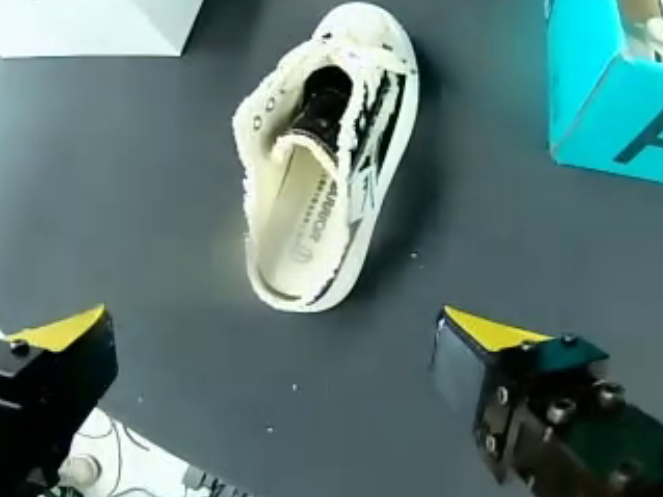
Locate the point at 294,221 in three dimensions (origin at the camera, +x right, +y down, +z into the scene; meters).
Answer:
(-0.028, -0.020, 0.330)

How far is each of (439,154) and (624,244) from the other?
178mm

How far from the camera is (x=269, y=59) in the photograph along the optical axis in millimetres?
393

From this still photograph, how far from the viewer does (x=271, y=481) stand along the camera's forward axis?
327 mm

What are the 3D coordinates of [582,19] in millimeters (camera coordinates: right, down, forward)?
(174, -139, 226)

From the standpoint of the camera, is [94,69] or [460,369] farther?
[94,69]

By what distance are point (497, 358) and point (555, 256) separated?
0.867 ft

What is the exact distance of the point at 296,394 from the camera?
33.6 cm

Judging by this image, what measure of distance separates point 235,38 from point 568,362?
430 millimetres

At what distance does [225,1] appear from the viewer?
1.375ft

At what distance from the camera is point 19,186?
437 millimetres

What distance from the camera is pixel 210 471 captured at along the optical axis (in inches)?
13.30

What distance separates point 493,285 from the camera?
1.052ft

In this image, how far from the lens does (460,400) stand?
106 mm

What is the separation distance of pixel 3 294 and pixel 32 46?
336 millimetres

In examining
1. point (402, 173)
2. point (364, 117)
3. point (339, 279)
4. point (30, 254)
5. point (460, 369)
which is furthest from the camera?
point (30, 254)

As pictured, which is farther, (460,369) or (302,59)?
(302,59)

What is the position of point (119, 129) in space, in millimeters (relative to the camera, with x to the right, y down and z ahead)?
(-226, -121, 415)

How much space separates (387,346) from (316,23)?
305 mm

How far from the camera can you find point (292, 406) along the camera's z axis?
0.335 metres

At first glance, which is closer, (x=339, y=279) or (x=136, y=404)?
(x=339, y=279)

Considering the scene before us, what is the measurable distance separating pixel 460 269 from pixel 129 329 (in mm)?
293

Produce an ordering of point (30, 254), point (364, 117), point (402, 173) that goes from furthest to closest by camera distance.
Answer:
1. point (30, 254)
2. point (402, 173)
3. point (364, 117)
